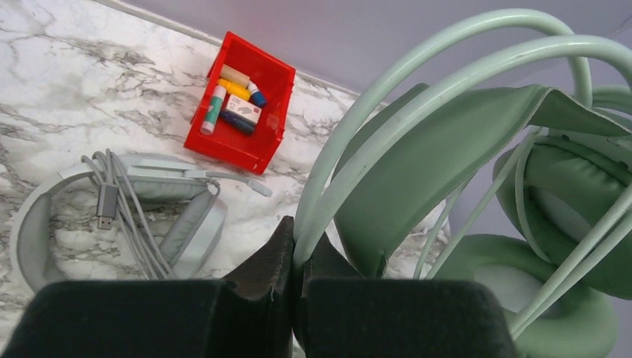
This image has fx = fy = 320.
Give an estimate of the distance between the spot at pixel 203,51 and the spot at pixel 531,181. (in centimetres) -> 52.1
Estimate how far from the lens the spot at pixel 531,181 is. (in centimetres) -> 17.9
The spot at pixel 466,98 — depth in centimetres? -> 10.7
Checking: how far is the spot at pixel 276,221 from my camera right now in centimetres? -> 52.2
